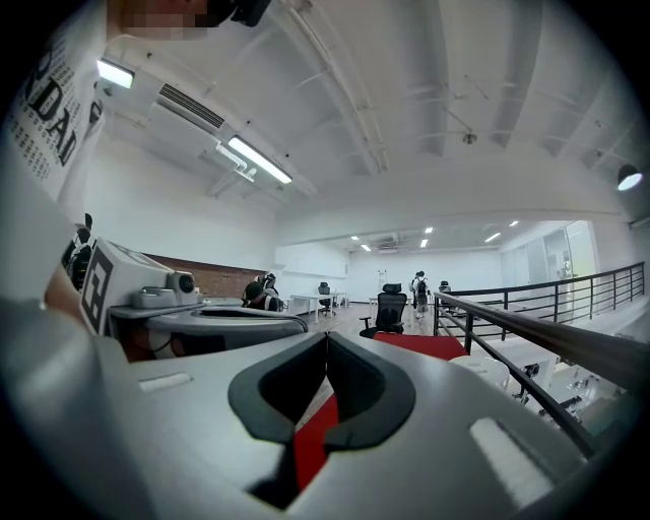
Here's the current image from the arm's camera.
Query: distance camera the point at (268, 302)
Result: approximately 1.84 metres
Query: What's the as-the-crow-flies distance from the point at (453, 231) to the point at (221, 173)?
Result: approximately 6.84 metres
Query: What's the distance between the point at (274, 243) and the point at (285, 221)?
Result: approximately 0.62 metres
Query: Find the distance between the point at (312, 220) and the point at (441, 221).
Result: approximately 2.52 metres
Query: Tell me how far into the scene the point at (274, 243) sits, measured from the camera.
Result: approximately 3.78 metres
